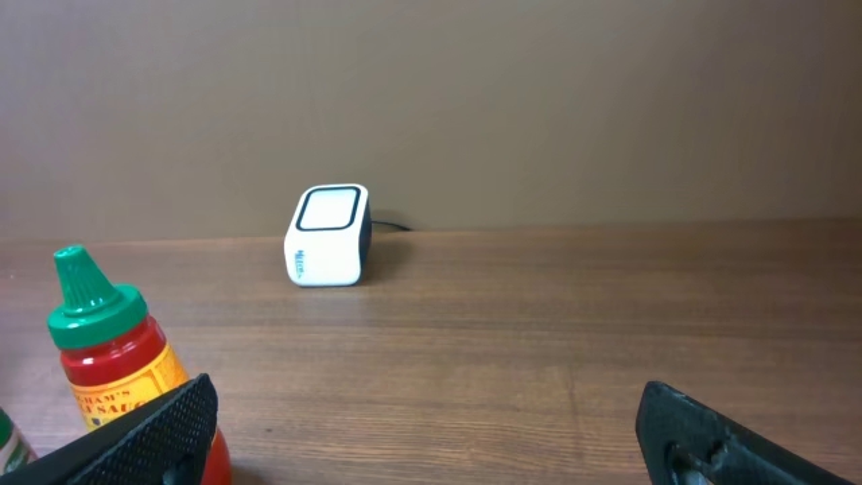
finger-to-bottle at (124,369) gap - 19.0 centimeters
